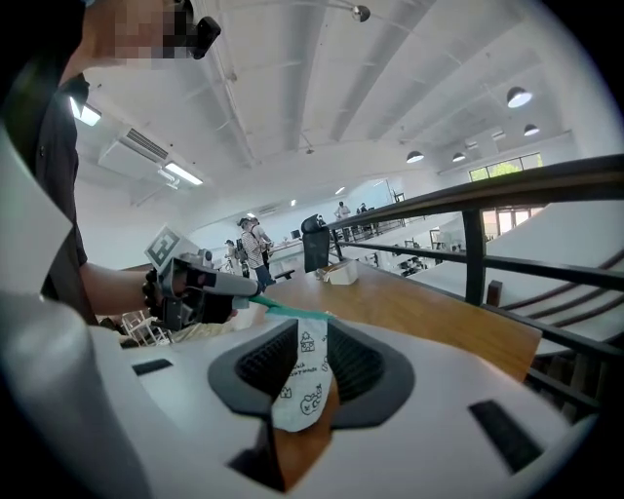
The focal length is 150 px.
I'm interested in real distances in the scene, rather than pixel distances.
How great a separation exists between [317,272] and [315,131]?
4016 mm

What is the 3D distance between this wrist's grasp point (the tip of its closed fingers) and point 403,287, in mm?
481

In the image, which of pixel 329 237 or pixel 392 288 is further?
pixel 329 237

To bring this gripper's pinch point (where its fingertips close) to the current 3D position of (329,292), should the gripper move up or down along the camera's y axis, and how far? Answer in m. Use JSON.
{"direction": "down", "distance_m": 0.151}

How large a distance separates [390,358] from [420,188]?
21.236ft

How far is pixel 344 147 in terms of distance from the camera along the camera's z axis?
3.969 metres

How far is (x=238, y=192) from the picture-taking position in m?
3.772

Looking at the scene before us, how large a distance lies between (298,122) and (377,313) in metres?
3.841

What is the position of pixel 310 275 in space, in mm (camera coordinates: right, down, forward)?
(-7, 195, 937)

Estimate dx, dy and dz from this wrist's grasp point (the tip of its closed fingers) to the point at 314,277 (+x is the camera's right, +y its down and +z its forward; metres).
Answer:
(0.024, 0.140, 0.761)

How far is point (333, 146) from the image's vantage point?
12.892ft

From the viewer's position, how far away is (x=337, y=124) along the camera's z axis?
10.721 feet

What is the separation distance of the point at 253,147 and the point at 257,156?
19.35 inches

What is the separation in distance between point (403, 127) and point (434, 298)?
5.370 metres

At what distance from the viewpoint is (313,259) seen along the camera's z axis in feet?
5.029

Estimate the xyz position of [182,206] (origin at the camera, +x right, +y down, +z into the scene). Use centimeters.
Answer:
(-388.0, -118.1, 350.0)

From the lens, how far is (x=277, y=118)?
2.518 metres

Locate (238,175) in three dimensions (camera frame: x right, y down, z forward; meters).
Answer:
(-2.081, -1.974, 3.689)

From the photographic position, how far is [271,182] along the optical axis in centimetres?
389.0

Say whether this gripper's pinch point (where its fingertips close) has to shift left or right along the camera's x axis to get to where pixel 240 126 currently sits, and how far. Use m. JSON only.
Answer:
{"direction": "left", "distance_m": 1.346}

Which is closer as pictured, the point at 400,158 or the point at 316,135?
the point at 316,135

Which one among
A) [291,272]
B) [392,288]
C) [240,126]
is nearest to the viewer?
[392,288]

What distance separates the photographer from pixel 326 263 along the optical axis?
53.69 inches

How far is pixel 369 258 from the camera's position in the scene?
14.515 ft

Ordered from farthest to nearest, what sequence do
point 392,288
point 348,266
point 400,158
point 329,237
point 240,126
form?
point 400,158 > point 240,126 > point 329,237 > point 348,266 > point 392,288

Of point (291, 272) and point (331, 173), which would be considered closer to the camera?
point (291, 272)

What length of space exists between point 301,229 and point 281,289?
3.020 feet
